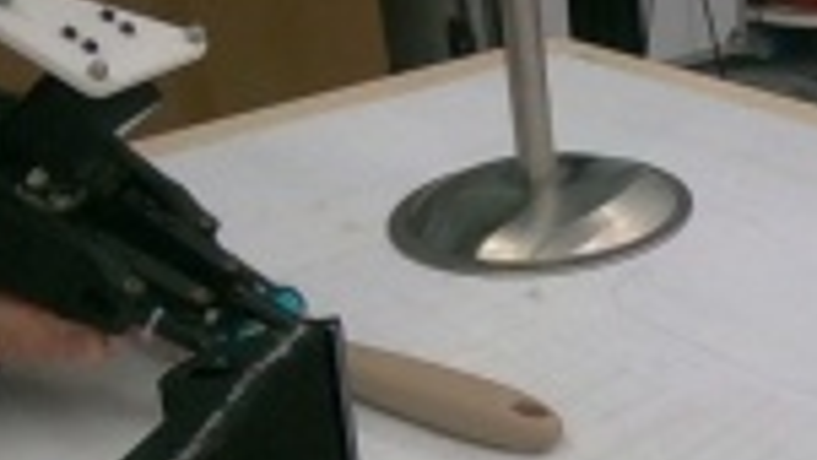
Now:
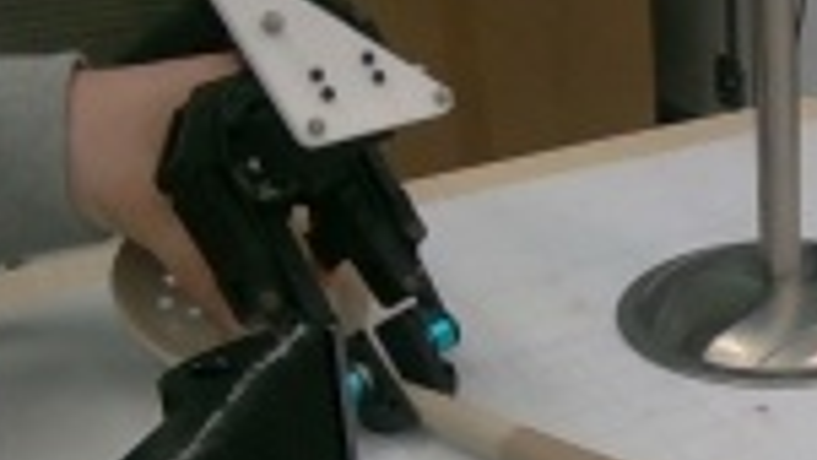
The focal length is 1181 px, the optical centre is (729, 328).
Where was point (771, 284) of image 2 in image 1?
[530, 190]
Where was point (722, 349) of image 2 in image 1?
[492, 248]
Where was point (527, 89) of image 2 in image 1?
[251, 60]
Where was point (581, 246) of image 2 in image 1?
[343, 175]
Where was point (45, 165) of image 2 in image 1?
moved
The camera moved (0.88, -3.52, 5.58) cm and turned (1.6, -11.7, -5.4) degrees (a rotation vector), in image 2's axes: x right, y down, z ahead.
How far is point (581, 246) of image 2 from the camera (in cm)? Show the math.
Same point in image 1: (343, 175)
Lens distortion: small
Without the rotation = (343, 175) rotated by (-1.6, 11.7, 5.4) degrees = (611, 191)
Disparity in y = 191 − 246 = -55 px
Pixels from centre = 191 − 328 = -137 px
Depth = (focal length × move down − pixels from centre × move ahead) ÷ disparity = (1181 × (-3.52) − (-137) × 5.58) ÷ (-55) = (-4157.12 − (-764.46)) ÷ (-55) = -3392.66 ÷ (-55) = 61.7 cm
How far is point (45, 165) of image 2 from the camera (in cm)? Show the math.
Same point in image 1: it moved, so can't triangulate
Estimated depth ≈ 42.7 cm
